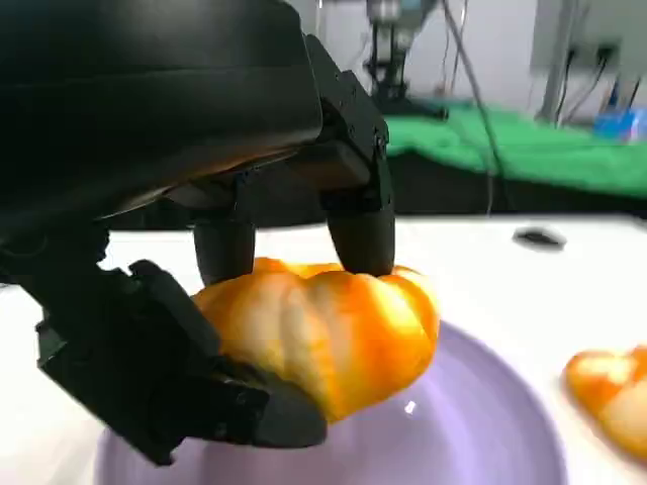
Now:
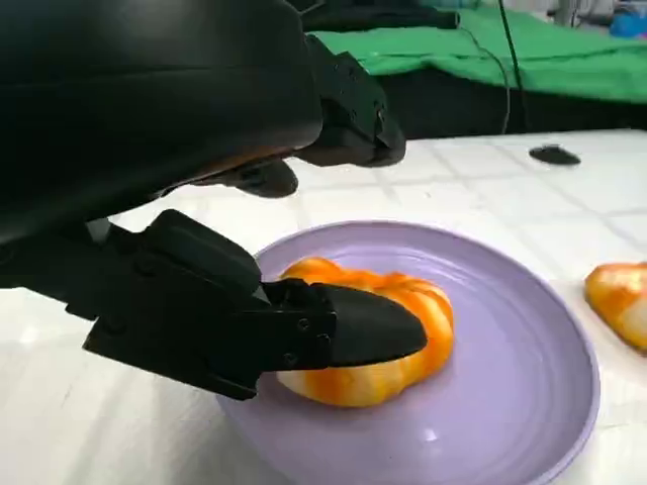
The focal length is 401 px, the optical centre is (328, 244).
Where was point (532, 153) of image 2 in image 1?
[514, 236]
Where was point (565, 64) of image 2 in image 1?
[544, 155]
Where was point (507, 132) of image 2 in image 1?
[492, 218]
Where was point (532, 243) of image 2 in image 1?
[508, 326]
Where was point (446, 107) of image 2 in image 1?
[429, 191]
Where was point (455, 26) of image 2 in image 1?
[443, 121]
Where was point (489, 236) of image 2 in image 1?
[463, 318]
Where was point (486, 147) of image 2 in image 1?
[469, 230]
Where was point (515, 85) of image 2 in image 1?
[495, 173]
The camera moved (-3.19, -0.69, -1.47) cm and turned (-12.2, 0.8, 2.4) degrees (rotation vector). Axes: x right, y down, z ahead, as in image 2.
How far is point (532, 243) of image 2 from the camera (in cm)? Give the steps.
In image 1: (508, 326)
Lens distortion: small
Without the rotation = (508, 326) rotated by (12.2, -0.8, -2.4) degrees = (500, 232)
Shift in x = 500 − 532 = -32 px
Pixels from centre = 500 − 328 = 172 px
Depth = (focal length × move right − pixels from centre × move ahead) / shift = (401 × (-3.19) − 172 × (-1.47)) / (-32) = (-1279.19 − (-252.84)) / (-32) = -1026.35 / (-32) = 32.1 cm
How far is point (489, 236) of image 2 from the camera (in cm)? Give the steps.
In image 1: (463, 318)
Lens distortion: small
Without the rotation = (463, 318) rotated by (12.2, -0.8, -2.4) degrees = (456, 226)
Shift in x = 456 − 489 = -33 px
Pixels from centre = 456 − 328 = 128 px
Depth = (focal length × move right − pixels from centre × move ahead) / shift = (401 × (-3.19) − 128 × (-1.47)) / (-33) = (-1279.19 − (-188.16)) / (-33) = -1091.03 / (-33) = 33.1 cm
